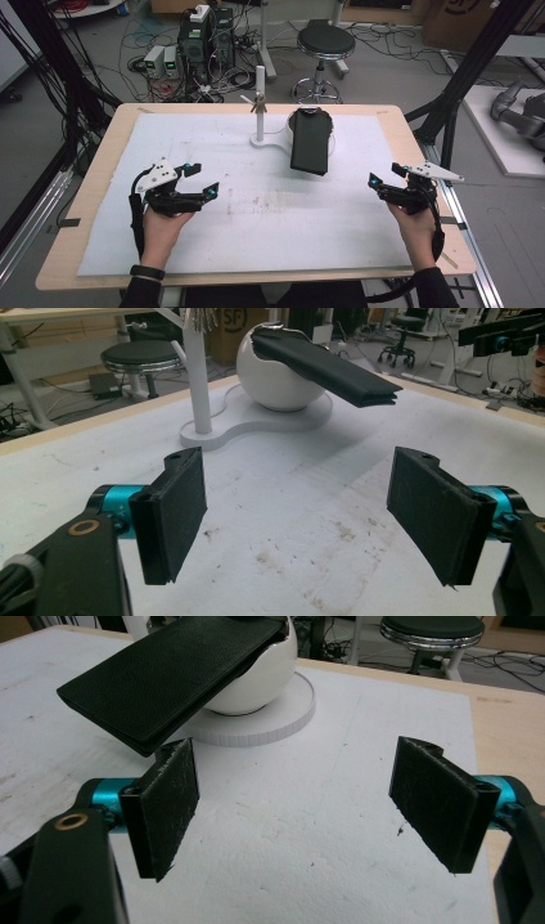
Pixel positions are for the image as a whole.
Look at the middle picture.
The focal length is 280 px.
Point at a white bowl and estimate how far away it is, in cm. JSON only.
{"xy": [273, 382], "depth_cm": 34.7}
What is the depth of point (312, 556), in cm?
22.0
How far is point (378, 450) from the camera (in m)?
0.356
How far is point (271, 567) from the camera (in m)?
0.210
